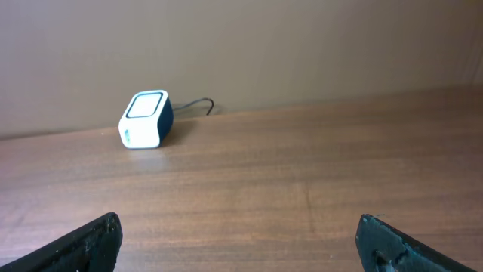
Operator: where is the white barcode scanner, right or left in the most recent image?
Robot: Left
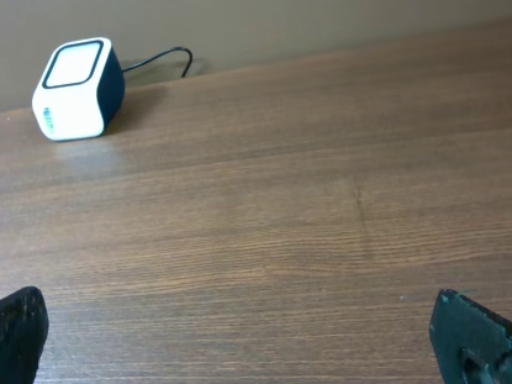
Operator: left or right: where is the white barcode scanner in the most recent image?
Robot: Left
